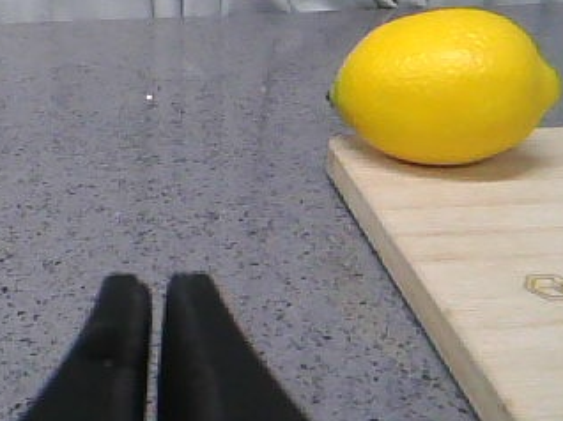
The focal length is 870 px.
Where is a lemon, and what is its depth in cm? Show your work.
Pixel: (445, 87)
Edge pixels: (382, 151), (512, 21)
Size in pixels = √((512 - 382)² + (151 - 21)²) = 184 px
Real size ≈ 7.4 cm
Distance from the camera = focal length × real size / size in pixels = 870 × 7.4 / 184 = 35.0 cm
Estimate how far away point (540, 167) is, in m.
0.374
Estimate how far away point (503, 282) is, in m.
0.289
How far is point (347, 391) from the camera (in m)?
0.267
